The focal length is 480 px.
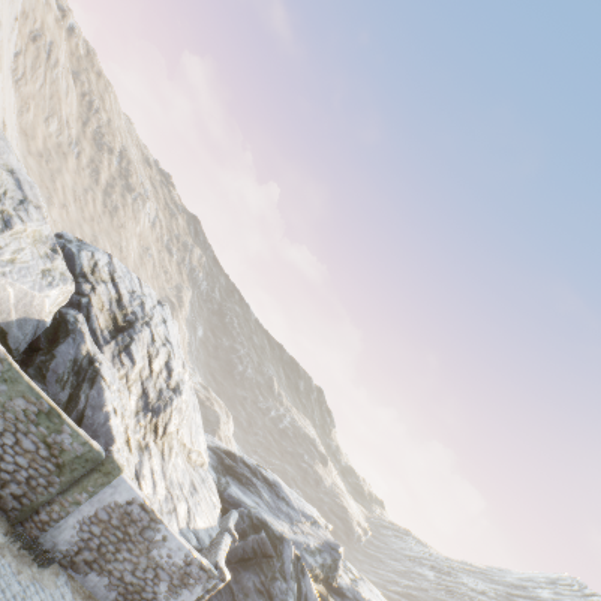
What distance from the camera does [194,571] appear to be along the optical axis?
15.4 metres

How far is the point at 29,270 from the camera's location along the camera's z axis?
1439 cm

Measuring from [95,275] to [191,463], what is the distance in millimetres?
12553

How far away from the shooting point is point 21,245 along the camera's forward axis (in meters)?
14.4

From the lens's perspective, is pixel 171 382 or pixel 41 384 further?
pixel 171 382

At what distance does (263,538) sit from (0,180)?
70.1 feet

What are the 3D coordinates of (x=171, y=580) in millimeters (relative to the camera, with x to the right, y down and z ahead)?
(-4259, 9087, 15101)

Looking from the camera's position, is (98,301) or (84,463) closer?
(84,463)

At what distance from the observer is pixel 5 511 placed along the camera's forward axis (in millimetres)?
12331

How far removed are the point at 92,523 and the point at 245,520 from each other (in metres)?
15.5

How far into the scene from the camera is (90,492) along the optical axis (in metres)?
13.1

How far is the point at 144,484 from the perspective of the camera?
60.1ft

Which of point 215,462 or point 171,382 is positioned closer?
point 171,382

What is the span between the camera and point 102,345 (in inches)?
747

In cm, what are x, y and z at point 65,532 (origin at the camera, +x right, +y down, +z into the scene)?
(-688, 675, 1319)

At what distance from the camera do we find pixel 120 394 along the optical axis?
57.2 feet

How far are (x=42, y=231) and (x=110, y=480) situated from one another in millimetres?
9132

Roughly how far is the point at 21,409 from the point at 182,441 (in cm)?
1545

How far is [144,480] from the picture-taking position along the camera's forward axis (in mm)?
18483

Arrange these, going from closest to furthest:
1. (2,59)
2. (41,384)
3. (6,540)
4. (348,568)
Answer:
1. (6,540)
2. (41,384)
3. (348,568)
4. (2,59)

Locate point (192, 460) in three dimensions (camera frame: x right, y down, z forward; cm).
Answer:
(-663, 962, 2810)

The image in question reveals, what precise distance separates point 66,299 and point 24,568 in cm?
883

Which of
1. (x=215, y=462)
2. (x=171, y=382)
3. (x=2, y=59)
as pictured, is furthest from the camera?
(x=2, y=59)
